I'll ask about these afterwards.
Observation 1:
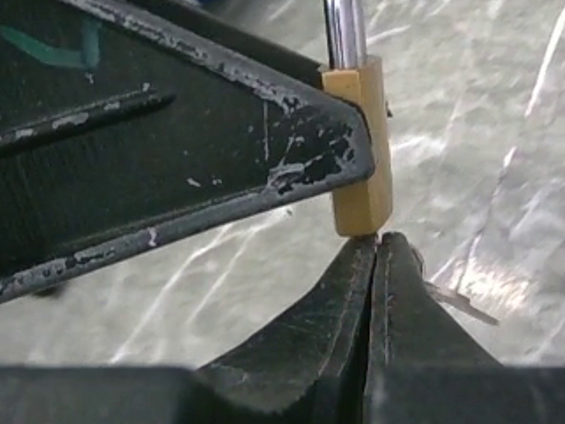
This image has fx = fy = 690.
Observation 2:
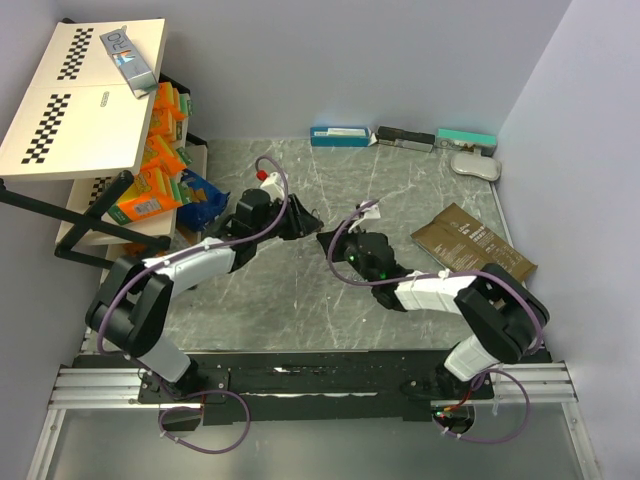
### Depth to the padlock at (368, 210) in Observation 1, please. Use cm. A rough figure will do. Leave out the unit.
13

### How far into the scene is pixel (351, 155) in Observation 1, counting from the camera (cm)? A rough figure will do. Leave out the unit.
12

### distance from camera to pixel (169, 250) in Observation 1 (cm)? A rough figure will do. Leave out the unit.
41

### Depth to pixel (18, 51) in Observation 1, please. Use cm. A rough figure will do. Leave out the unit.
12

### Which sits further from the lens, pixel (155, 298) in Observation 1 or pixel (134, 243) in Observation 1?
pixel (155, 298) in Observation 1

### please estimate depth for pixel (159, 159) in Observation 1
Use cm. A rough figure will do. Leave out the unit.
12

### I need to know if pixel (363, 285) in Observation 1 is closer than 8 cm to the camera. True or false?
false

